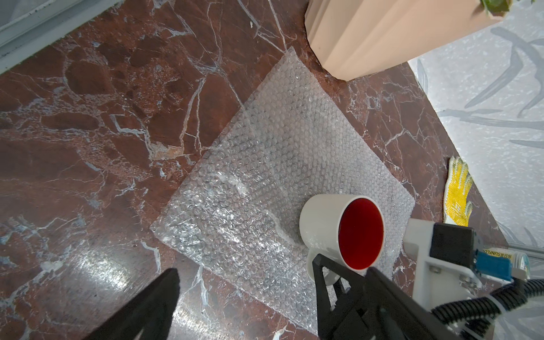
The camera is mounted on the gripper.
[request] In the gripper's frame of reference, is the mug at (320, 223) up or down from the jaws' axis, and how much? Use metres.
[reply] Down: 0.078 m.
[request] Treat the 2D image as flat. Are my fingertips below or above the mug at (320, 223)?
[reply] Below.
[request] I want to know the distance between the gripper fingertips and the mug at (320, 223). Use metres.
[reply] Roughly 0.159 m.
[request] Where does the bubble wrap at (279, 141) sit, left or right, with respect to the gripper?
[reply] Right.
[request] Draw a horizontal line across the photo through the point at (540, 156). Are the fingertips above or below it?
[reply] Below.
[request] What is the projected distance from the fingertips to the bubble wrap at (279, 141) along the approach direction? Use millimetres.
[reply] Roughly 207 mm.
